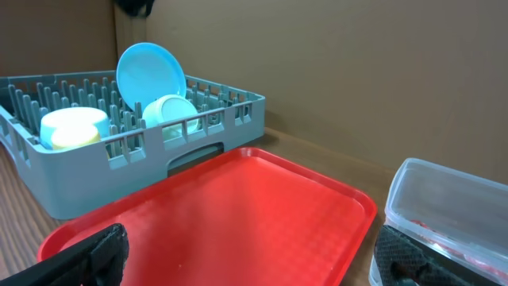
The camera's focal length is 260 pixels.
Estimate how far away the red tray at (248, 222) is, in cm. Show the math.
Real span ≈ 41.2 cm
Edge pixels: (82, 216), (374, 216)
Apparent span = 374 - 82 = 292 px
Depth = focal length · real span / apparent span = 260 · 41.2 / 292 = 36.7 cm
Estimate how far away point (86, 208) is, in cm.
36.0
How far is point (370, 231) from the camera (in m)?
0.378
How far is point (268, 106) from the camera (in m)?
0.729
